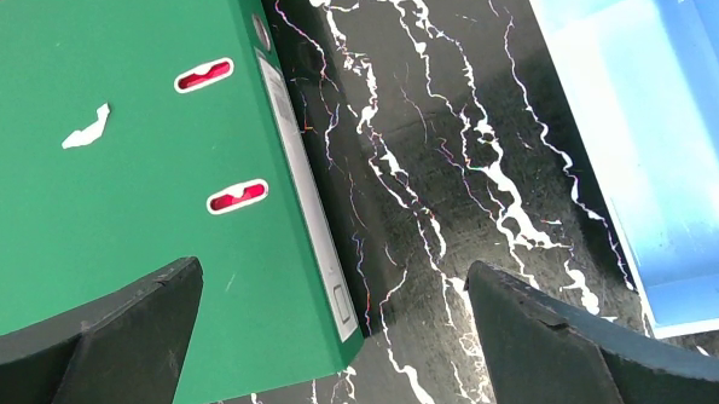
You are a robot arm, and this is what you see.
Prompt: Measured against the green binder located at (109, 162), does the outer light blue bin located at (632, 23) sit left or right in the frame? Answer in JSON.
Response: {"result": "right"}

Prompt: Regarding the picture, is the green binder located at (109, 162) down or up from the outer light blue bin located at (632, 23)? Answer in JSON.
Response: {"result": "down"}

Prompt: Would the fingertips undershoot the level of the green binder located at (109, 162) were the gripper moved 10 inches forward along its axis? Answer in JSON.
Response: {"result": false}

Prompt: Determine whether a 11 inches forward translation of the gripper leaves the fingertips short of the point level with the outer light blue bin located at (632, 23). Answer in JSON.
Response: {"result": false}

